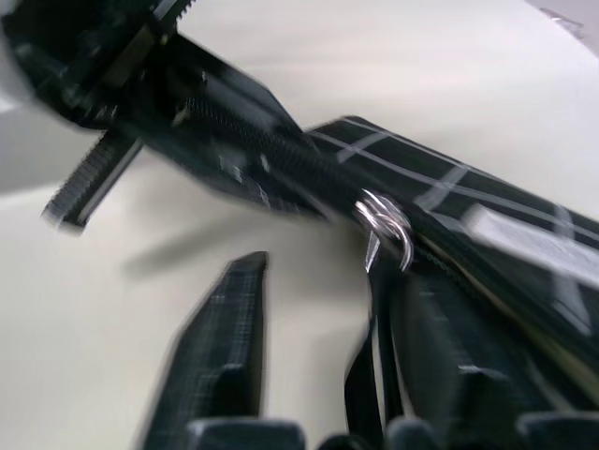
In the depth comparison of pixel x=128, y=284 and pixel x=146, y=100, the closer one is pixel x=146, y=100.
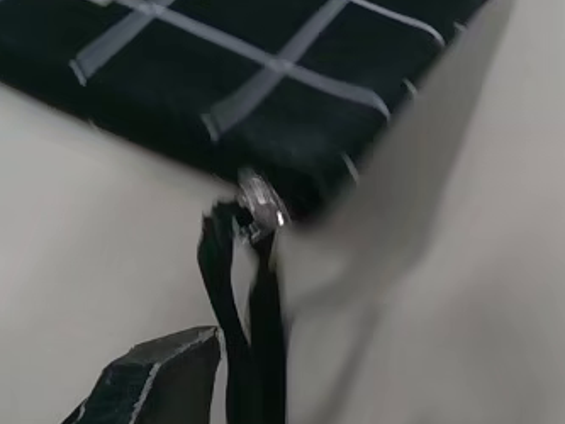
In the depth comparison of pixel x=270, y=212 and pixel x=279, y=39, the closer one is pixel x=270, y=212.
